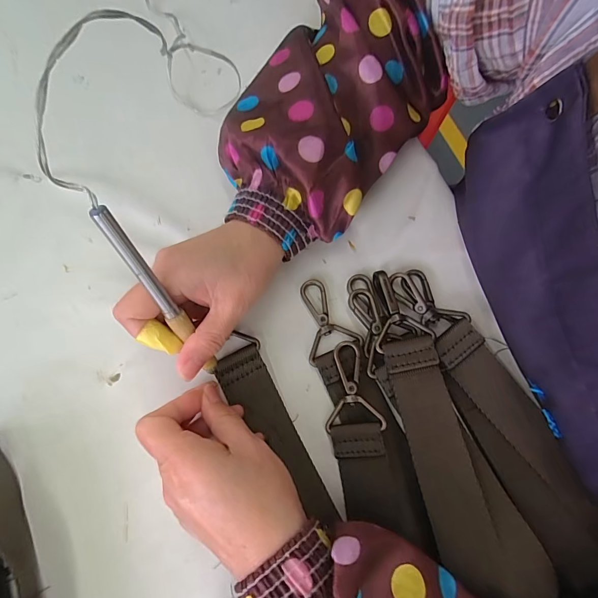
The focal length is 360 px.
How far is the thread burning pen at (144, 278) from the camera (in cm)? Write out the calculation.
Edges: (95, 205), (188, 337)
Physical size across the view: about 9.4 cm
Size in the image = sqrt((188 - 95)^2 + (337 - 205)^2) = 161 px
Depth = focal length * physical size / size in the image = 360 * 9.4 / 161 = 21.0 cm
